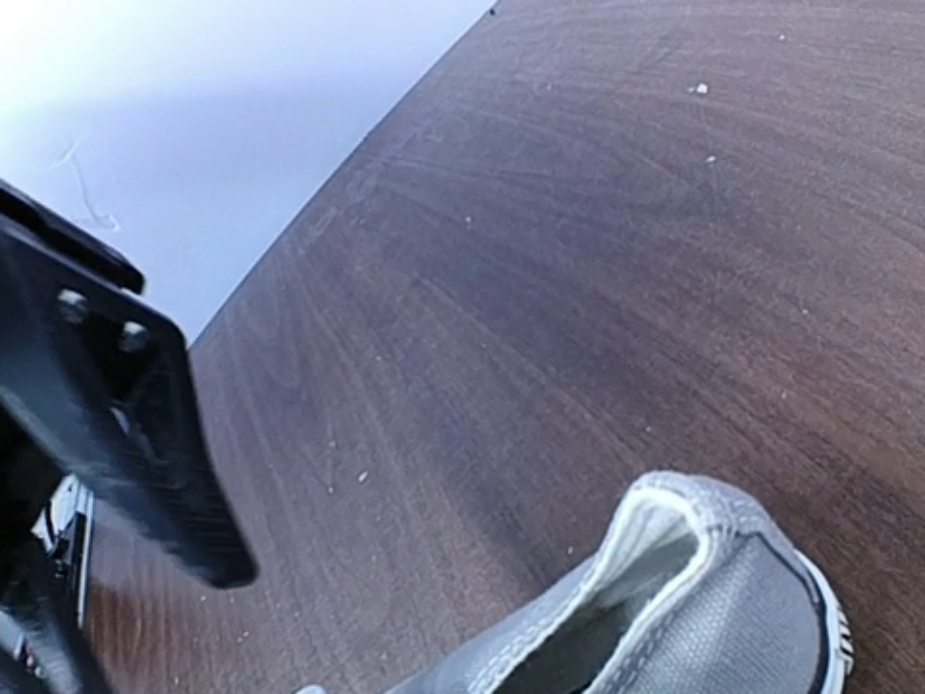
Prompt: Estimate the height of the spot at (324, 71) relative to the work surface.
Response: about 6.6 cm

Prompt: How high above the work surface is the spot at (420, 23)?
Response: about 3.2 cm

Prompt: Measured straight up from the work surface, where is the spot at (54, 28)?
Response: about 29.7 cm

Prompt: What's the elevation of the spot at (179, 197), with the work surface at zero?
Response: about 9.1 cm

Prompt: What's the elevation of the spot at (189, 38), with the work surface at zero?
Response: about 18.5 cm

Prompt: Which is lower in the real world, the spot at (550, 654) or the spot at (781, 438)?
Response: the spot at (781, 438)

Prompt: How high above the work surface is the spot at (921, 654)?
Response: about 0.0 cm

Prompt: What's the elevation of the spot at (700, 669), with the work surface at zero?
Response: about 5.6 cm

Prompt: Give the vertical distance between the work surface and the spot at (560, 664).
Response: about 5.4 cm

